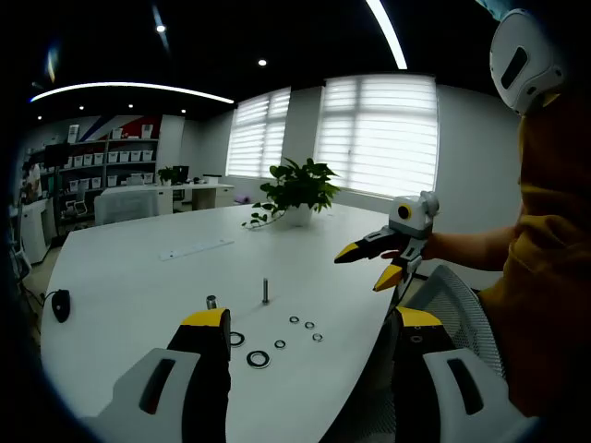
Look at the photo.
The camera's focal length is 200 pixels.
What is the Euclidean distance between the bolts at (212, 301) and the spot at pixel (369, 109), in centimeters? roughly 273.5 centimeters
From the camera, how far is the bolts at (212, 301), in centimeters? roughly 27.1 centimeters
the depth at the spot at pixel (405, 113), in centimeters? roughly 191.1 centimeters
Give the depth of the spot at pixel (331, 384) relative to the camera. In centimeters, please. roughly 21.2 centimeters
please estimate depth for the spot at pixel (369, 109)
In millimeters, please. roughly 2168 millimeters
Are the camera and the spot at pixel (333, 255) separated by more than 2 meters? no
